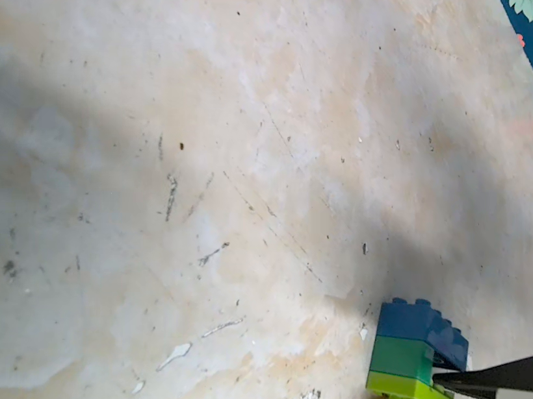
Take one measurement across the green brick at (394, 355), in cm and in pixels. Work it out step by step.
Actual size: about 3.4 cm
Opposite edges: (373, 350), (432, 364)
Apparent size = sqrt((432 - 373)^2 + (364 - 350)^2) = 61 px
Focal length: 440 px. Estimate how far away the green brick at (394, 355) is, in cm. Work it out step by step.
Depth = focal length * actual size / apparent size = 440 * 3.4 / 61 = 24.5 cm
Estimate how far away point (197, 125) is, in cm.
18.0
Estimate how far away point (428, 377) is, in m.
0.245
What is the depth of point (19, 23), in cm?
13.4
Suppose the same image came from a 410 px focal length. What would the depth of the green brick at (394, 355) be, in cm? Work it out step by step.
Depth = focal length * actual size / apparent size = 410 * 3.4 / 61 = 22.9 cm
